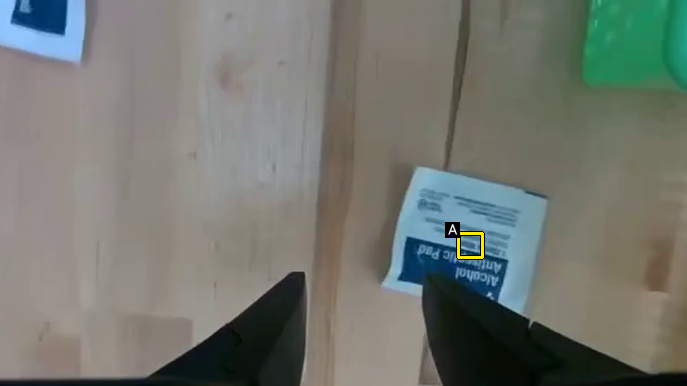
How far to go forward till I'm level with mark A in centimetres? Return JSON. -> {"value_cm": 4.0}
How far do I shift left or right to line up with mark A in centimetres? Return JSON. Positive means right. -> {"right_cm": 3.8}
